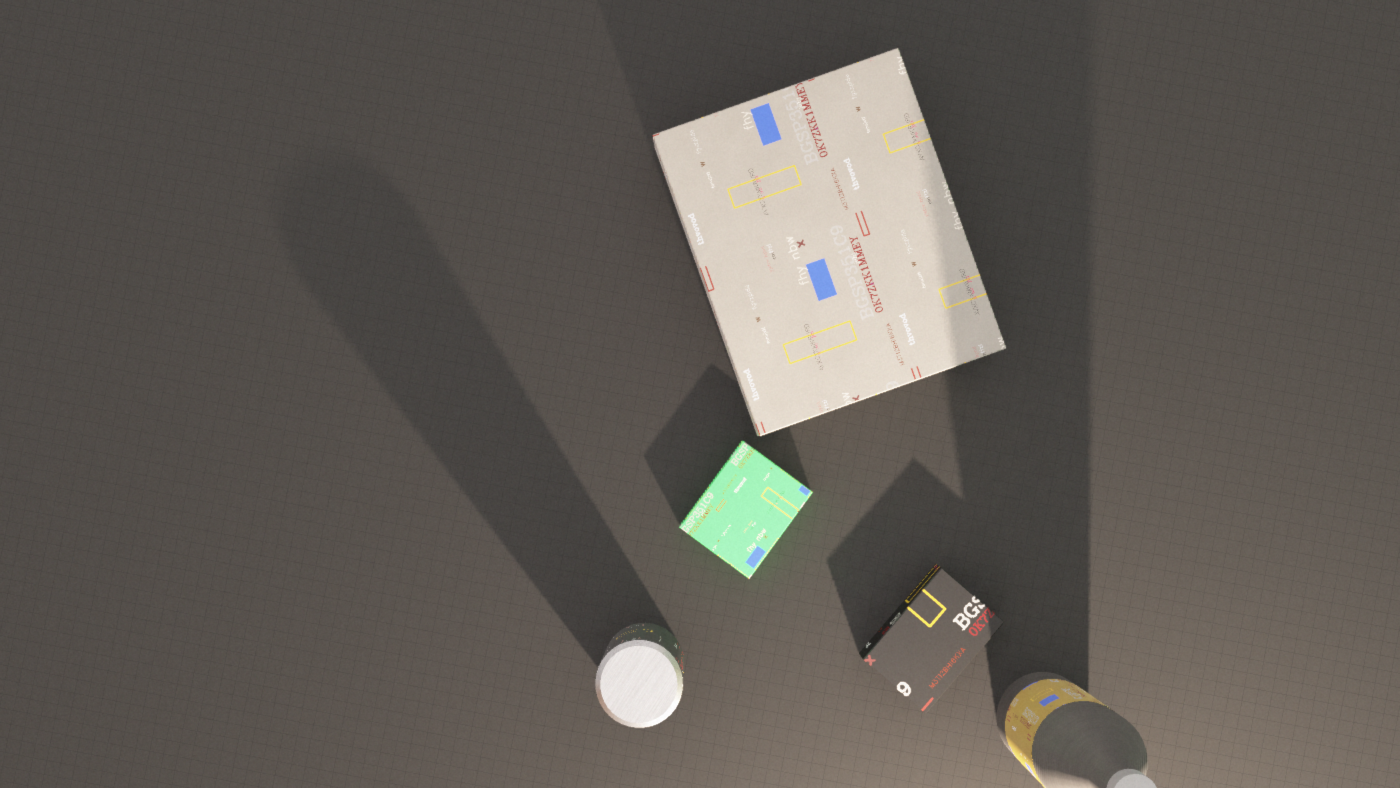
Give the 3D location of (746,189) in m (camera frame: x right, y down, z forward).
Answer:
(0.037, -0.162, 1.351)

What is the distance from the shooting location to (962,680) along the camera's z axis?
4.613ft

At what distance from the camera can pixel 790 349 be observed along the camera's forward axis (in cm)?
134.9

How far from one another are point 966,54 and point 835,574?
444 millimetres

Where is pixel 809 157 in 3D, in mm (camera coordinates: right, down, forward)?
(87, -187, 1352)

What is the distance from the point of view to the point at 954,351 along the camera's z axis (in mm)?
1349

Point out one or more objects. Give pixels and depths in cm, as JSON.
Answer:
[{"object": "box", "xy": [745, 509], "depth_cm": 138.4}]

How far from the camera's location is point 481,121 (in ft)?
4.64

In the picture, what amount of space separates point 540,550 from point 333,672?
19.8 centimetres

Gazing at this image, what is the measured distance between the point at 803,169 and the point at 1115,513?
384mm

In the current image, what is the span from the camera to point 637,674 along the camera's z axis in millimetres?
1285

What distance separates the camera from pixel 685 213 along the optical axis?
4.433 ft

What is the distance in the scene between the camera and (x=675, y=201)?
1.37m

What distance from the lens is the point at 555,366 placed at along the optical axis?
141.1cm

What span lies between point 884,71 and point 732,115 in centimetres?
12.5
